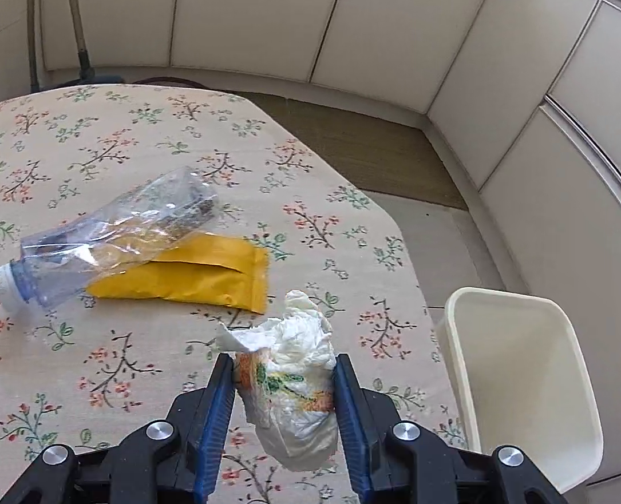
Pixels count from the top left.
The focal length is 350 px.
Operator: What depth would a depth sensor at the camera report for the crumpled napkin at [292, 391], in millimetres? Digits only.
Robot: 100
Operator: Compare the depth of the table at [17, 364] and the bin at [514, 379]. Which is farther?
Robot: bin
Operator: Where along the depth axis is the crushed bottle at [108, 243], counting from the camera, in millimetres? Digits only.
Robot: 216
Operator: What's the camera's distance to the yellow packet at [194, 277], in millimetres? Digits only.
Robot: 239
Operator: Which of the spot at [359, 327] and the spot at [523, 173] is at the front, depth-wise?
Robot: spot at [359, 327]
